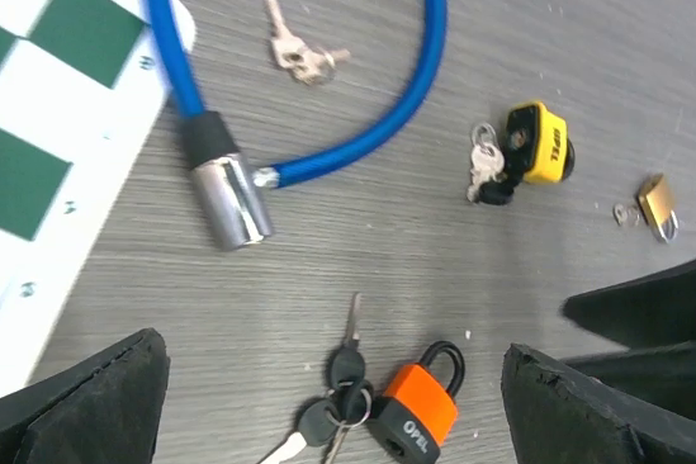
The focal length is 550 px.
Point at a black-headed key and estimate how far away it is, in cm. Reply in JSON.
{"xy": [317, 421], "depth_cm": 27.5}
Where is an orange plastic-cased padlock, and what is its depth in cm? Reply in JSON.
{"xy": [415, 410], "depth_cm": 28.9}
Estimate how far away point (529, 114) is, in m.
0.354
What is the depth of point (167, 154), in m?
0.248
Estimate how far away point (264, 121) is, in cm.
27.6
